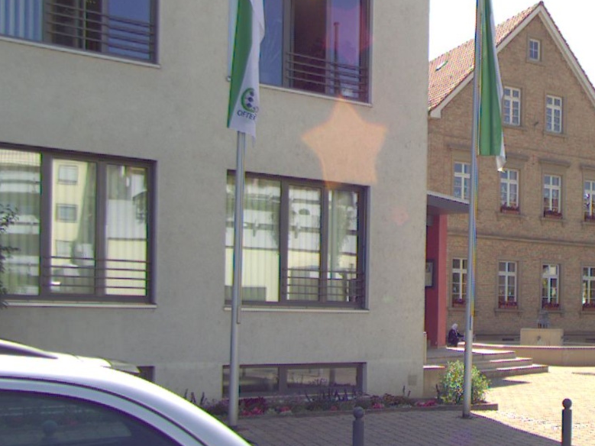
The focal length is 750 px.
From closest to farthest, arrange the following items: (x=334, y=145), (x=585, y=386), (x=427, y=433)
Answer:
(x=427, y=433) → (x=334, y=145) → (x=585, y=386)

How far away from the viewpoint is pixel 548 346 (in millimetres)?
23096

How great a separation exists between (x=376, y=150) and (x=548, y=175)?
24726 mm

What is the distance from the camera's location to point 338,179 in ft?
40.9

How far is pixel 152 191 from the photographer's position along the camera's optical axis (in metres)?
11.2

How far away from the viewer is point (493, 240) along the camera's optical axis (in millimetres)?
33277

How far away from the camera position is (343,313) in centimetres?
1211

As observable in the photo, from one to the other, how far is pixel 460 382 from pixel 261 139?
463 cm

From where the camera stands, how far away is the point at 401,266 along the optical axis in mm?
12571

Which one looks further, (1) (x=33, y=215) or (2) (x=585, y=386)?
(2) (x=585, y=386)

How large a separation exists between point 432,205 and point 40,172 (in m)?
11.5

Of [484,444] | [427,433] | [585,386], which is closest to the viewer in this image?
[484,444]

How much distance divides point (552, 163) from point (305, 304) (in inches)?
1031

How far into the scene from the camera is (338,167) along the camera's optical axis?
1228 centimetres

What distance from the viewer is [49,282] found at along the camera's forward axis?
11009mm

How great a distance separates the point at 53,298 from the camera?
34.5 feet

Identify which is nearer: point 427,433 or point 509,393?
point 427,433

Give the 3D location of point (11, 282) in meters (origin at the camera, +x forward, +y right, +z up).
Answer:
(10.75, -3.71, -0.81)

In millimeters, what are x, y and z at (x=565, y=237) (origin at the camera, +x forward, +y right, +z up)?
(34624, 12776, -581)

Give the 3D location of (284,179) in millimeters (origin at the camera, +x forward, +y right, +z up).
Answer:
(12486, -165, 669)

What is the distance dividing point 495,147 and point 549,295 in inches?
1003

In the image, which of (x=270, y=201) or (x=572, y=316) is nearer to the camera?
(x=270, y=201)

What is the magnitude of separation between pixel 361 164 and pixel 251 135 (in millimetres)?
1866
